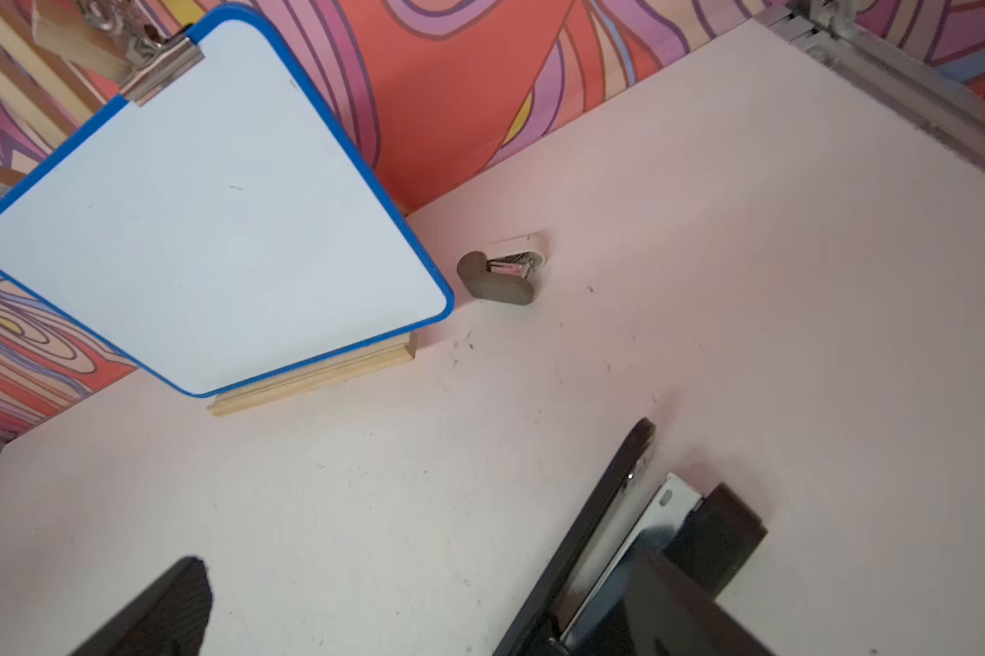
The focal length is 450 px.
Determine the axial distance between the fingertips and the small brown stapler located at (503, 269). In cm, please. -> 28.7cm
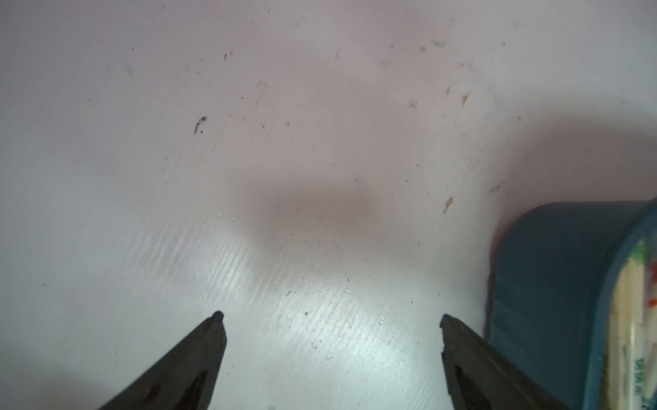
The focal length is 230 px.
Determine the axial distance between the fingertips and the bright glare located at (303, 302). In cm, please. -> 3.7cm
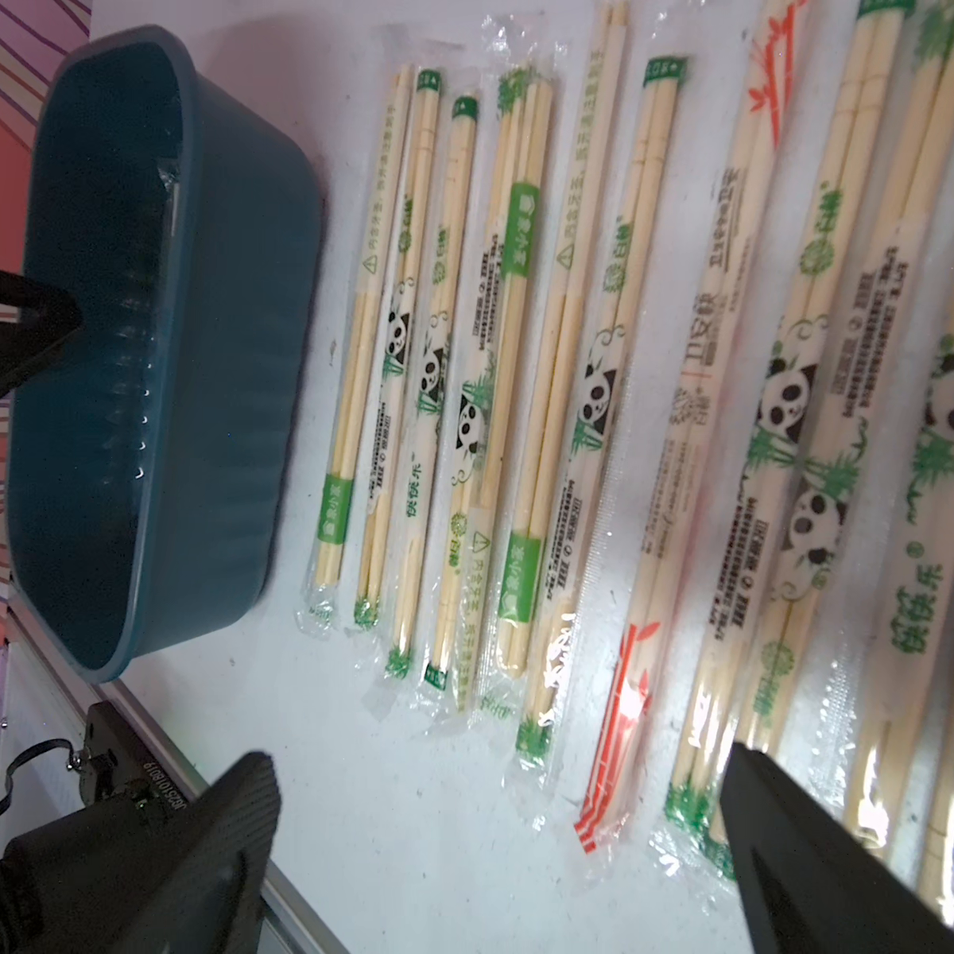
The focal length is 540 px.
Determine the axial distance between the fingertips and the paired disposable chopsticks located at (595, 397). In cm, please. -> 9.5cm
